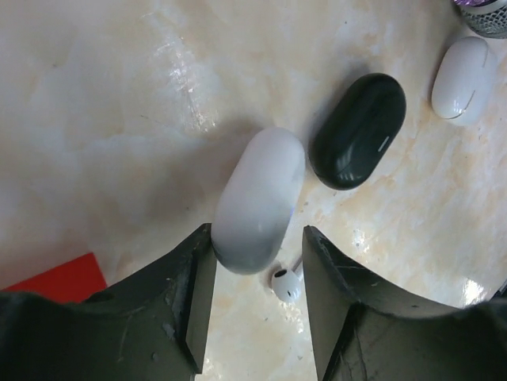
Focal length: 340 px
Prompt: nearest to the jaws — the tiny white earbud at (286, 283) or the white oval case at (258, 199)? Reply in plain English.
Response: The nearer one: the white oval case.

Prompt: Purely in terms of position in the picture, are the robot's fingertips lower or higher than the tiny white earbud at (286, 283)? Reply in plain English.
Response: The robot's fingertips are higher in the picture.

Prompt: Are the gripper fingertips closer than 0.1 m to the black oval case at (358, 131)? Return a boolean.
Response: true

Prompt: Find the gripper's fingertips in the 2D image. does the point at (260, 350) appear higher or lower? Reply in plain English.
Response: The point at (260, 350) is lower in the 2D image.

